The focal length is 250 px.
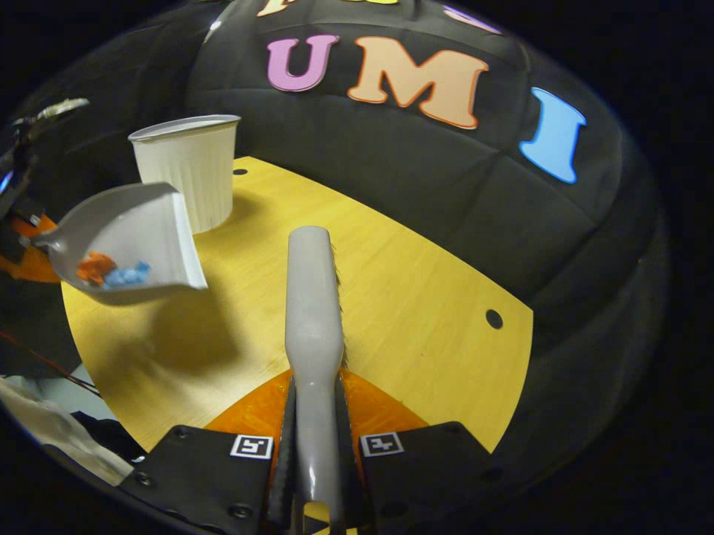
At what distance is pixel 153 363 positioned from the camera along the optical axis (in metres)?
0.166

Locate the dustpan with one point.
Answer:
(135,231)

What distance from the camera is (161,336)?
19.0 centimetres

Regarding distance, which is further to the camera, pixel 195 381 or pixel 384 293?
pixel 384 293

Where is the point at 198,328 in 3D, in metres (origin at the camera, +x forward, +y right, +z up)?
(0.214, -0.167, -0.073)

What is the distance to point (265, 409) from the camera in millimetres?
83

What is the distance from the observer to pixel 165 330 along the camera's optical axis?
19.7 cm

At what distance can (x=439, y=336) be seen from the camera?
0.292 meters

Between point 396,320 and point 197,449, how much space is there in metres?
0.267

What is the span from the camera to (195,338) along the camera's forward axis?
0.205 m

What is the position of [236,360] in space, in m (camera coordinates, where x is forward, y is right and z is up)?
(0.204, -0.116, -0.104)

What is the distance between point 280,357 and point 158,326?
0.146 m

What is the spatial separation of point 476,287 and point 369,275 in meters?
0.199

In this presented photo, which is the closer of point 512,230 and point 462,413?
point 462,413

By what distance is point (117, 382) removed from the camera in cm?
12.9

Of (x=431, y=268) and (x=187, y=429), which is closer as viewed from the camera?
(x=187, y=429)

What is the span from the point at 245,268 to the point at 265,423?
258 millimetres

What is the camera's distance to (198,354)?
19.3cm

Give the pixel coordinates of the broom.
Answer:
(314, 297)
